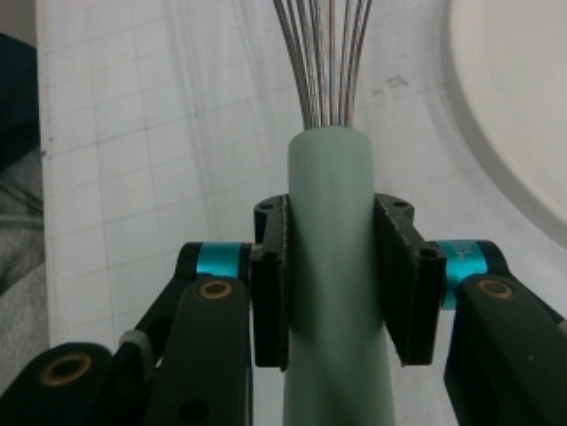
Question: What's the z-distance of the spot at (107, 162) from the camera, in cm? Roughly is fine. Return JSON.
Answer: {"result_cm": 17}

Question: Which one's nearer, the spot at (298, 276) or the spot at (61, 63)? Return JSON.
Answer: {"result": "spot at (298, 276)"}

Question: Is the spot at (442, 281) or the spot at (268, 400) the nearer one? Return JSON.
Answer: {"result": "spot at (442, 281)"}

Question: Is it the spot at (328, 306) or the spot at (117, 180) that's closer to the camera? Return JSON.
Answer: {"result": "spot at (328, 306)"}

